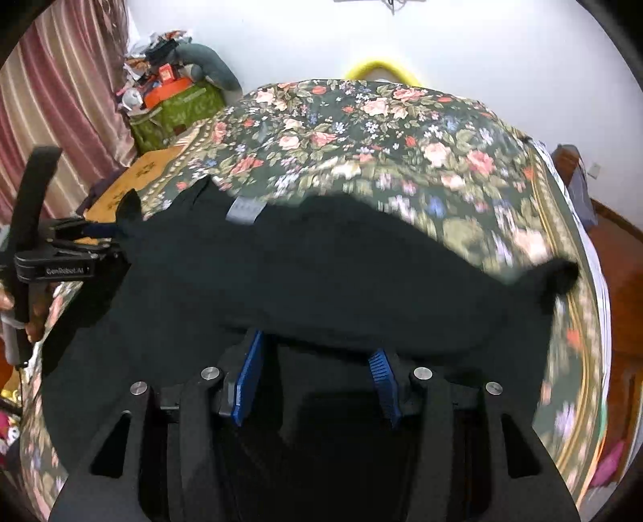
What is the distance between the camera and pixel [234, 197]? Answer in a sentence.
The estimated depth of pixel [234, 197] from the camera is 20.5 centimeters.
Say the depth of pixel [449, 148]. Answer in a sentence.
In this image, the depth of pixel [449, 148] is roughly 30.5 centimeters.
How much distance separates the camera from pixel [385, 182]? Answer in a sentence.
Looking through the camera, pixel [385, 182] is about 20.4 centimeters away.
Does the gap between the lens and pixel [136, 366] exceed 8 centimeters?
yes
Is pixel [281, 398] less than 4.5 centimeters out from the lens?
no
